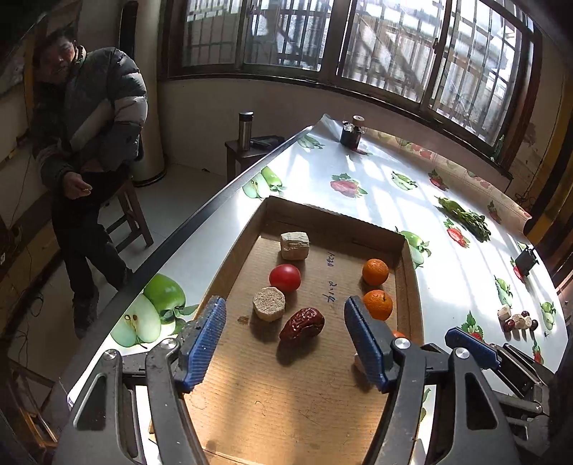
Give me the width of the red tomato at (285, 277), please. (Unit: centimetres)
3.2 centimetres.
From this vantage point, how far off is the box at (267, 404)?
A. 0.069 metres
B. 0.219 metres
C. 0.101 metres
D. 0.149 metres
D.
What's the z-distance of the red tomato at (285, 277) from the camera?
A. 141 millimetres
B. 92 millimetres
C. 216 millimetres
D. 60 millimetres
C.
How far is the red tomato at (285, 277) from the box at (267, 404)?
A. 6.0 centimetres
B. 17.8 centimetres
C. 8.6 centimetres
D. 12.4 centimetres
D.
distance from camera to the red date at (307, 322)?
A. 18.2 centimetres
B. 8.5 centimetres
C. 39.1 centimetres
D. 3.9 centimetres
A.
